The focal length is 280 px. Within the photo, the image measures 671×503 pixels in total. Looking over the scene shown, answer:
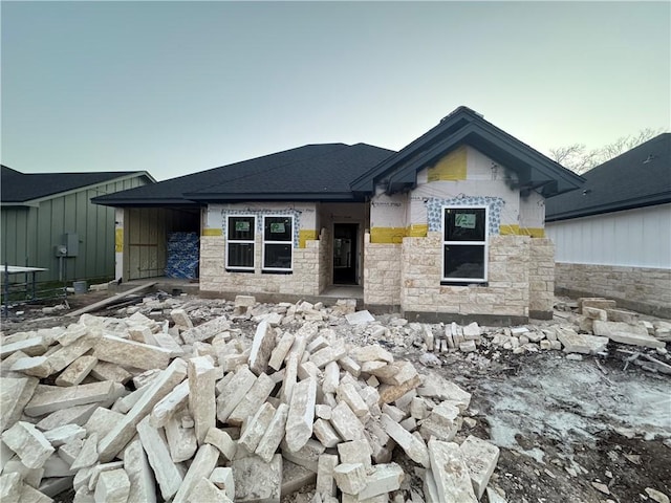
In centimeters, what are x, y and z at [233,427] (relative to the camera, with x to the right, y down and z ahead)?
(-94, 161, 253)

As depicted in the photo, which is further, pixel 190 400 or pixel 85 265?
pixel 85 265

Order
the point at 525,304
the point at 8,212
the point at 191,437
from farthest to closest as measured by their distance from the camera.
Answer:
the point at 8,212 > the point at 525,304 > the point at 191,437

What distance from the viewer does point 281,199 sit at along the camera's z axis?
859cm

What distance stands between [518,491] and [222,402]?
106 inches

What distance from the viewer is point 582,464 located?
2691 millimetres

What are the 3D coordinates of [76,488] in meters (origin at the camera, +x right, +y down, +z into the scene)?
(-1.93, 1.77, 2.05)

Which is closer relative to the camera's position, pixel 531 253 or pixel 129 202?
pixel 531 253

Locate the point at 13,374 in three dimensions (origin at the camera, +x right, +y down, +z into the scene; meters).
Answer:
(-3.26, 1.24, 2.78)

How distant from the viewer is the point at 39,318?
281 inches

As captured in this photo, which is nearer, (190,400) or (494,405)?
(190,400)

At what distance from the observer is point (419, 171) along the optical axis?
694cm

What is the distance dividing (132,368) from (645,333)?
9.03 meters

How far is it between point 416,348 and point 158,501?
4599mm

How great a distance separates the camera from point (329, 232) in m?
10.5

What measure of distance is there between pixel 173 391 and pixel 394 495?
211 centimetres

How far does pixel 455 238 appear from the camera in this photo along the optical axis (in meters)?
6.91

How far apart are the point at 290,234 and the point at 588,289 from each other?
1097 centimetres

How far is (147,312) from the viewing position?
25.7 ft

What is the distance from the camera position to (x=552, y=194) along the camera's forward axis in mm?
7305

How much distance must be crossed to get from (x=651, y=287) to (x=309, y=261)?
998 cm

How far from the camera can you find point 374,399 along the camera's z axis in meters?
2.97

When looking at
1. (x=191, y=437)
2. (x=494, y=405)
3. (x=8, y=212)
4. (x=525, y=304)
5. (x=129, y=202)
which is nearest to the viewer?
(x=191, y=437)
